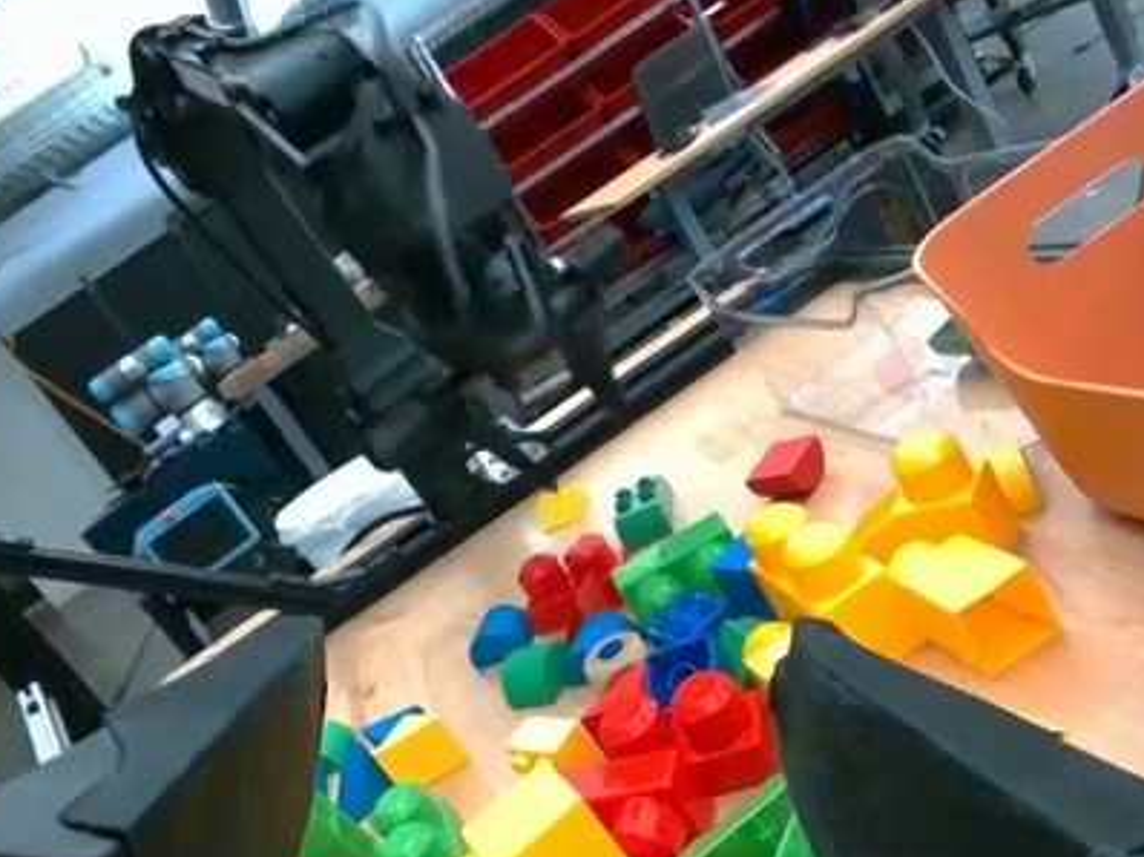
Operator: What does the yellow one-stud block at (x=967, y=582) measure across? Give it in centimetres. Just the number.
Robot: 4.2
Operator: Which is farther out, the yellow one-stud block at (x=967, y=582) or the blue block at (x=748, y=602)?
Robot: blue block
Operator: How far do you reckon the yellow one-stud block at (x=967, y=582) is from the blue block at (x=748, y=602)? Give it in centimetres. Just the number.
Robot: 11.6
